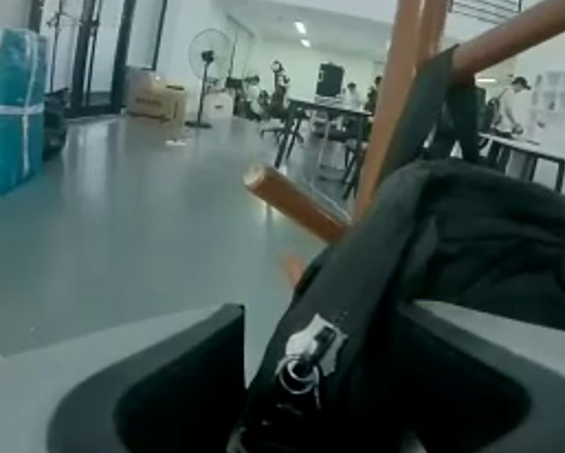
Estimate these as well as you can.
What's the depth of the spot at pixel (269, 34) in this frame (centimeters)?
Roughly 540.0 centimeters.
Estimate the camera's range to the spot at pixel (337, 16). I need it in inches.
Roughly 192.5 inches.
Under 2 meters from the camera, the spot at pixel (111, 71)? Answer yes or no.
No.
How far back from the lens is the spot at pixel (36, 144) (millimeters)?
Roughly 1840 millimeters.
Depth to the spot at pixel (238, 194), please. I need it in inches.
Roughly 96.6 inches.
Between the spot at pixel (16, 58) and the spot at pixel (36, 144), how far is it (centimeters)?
Roughly 58.1 centimeters.
